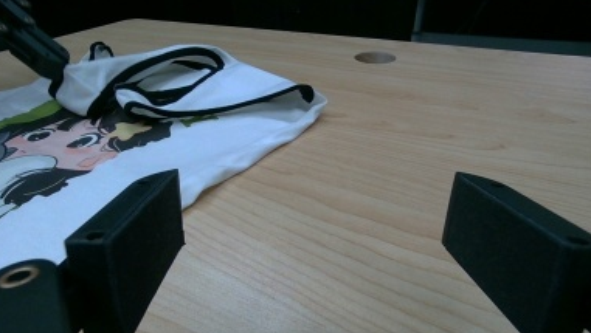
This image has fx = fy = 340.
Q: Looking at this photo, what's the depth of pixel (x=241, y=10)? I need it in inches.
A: Its depth is about 56.9 inches.
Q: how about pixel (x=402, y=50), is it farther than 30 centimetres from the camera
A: Yep
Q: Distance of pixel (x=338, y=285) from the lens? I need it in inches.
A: The camera is 6.0 inches from pixel (x=338, y=285).
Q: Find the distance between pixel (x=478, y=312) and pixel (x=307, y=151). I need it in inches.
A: I get 5.6 inches.
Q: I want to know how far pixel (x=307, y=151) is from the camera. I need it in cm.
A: Somewhere near 24.4 centimetres.
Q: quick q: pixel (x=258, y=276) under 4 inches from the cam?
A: Nope
